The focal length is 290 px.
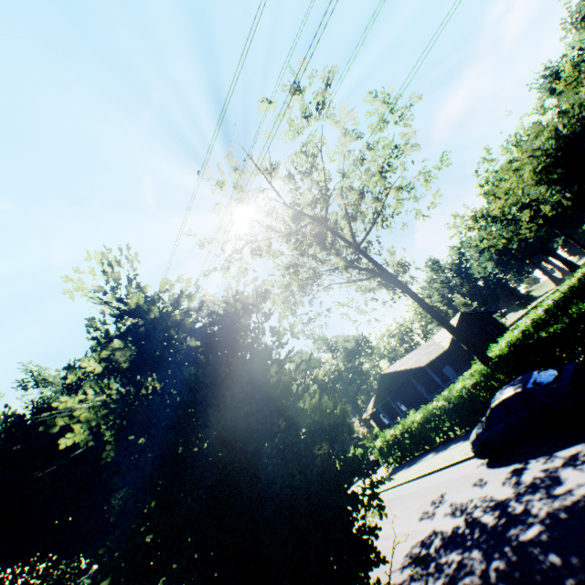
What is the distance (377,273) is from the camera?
2147 cm

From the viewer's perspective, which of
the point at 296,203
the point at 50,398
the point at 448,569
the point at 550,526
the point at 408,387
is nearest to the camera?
the point at 550,526

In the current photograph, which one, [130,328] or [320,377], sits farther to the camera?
[320,377]

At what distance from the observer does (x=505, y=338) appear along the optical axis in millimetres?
22406

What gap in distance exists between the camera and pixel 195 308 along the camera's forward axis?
4348mm

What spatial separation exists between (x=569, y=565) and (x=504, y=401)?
5.93 meters

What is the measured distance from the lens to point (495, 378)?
579 inches

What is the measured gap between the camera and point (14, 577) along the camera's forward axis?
17.7 metres

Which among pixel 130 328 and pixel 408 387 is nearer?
pixel 130 328

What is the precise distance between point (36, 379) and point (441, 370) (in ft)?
140

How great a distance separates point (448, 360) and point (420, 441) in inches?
557

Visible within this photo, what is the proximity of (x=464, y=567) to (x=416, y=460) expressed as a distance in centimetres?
1405

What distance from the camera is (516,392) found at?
32.2 ft

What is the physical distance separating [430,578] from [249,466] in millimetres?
7599

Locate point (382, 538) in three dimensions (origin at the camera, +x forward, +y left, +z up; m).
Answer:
(11.74, -3.61, -9.89)

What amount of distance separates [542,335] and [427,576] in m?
10.3

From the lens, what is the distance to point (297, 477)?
8.86ft

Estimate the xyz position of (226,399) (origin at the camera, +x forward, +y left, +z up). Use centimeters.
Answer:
(308, 70, -113)

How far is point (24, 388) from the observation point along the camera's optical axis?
2803 centimetres

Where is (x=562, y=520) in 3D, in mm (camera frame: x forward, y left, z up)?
(5934, -5479, -4626)

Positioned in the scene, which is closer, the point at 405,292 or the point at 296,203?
the point at 296,203

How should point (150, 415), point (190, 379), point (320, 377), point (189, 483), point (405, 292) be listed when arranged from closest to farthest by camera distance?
point (190, 379) → point (150, 415) → point (189, 483) → point (320, 377) → point (405, 292)

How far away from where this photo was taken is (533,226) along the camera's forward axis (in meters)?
59.1
